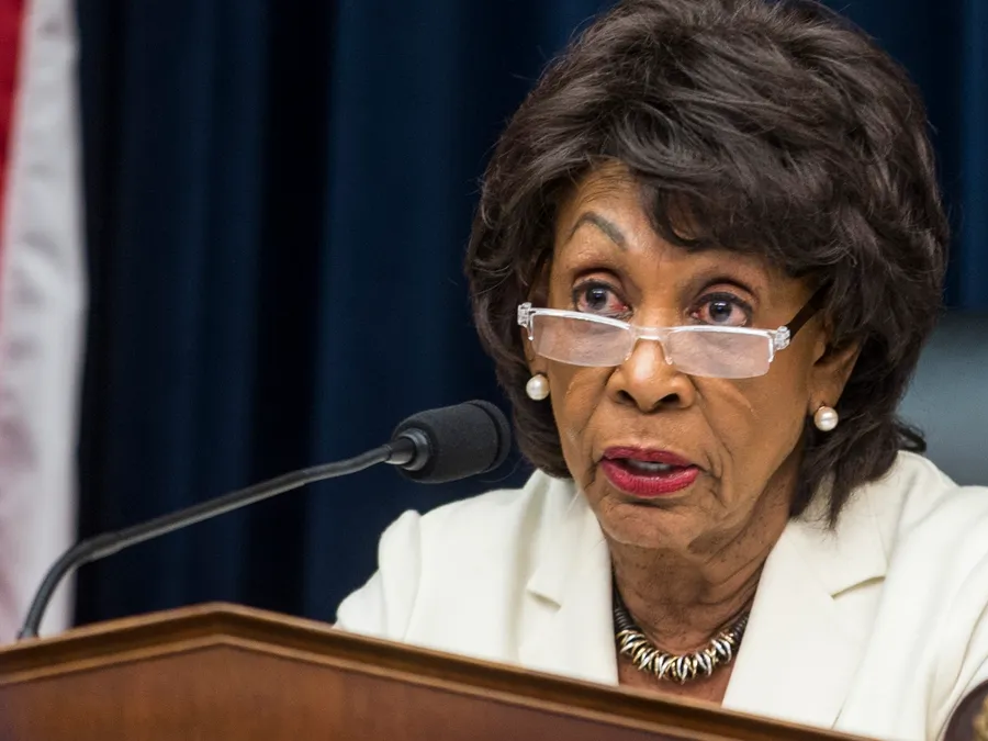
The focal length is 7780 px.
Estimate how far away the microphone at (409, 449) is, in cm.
366.4
